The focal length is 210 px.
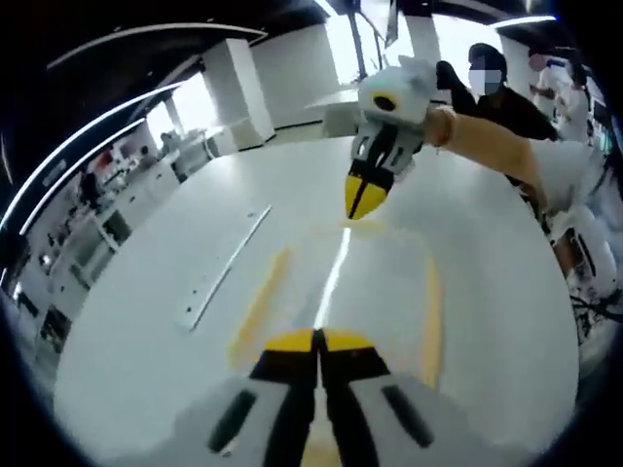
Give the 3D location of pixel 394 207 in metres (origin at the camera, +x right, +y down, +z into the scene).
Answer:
(0.145, -0.048, 0.353)

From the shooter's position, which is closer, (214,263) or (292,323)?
(292,323)

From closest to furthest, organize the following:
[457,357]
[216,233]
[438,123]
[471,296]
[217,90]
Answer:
1. [457,357]
2. [471,296]
3. [438,123]
4. [216,233]
5. [217,90]

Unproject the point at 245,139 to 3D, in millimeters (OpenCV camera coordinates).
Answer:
(-1505, -2047, 3938)

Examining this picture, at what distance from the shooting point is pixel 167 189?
1822mm

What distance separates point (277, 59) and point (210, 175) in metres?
4.719

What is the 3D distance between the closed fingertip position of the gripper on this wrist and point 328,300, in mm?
128

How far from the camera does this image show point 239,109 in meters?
3.637

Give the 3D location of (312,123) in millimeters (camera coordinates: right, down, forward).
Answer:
(-55, -2706, 4493)

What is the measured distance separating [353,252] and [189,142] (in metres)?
2.837

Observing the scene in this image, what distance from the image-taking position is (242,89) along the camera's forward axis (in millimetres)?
3306

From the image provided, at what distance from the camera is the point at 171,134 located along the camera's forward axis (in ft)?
11.056

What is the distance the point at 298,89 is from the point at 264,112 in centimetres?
97.2

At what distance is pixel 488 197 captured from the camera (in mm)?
316

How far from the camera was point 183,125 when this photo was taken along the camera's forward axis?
4.281 meters

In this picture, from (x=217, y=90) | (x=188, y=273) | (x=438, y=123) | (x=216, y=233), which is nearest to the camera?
(x=438, y=123)

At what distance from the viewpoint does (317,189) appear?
46.0 centimetres

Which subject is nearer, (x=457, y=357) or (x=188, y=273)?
(x=457, y=357)

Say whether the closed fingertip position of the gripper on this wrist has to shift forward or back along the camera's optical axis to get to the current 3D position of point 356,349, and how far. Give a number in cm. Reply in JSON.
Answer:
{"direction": "back", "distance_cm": 4.6}

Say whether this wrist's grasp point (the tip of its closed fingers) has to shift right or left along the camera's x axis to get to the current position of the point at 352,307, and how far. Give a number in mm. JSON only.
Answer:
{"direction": "right", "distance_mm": 48}

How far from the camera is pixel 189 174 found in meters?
2.156

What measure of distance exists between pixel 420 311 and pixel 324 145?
2.136 feet

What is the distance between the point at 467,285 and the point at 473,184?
11.32 inches

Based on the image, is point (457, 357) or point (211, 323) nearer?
point (457, 357)

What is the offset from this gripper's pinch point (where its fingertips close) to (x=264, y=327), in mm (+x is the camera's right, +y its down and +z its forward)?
(-61, 67, 109)

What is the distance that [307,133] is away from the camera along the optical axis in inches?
155.51

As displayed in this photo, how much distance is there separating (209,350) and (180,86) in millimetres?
6482
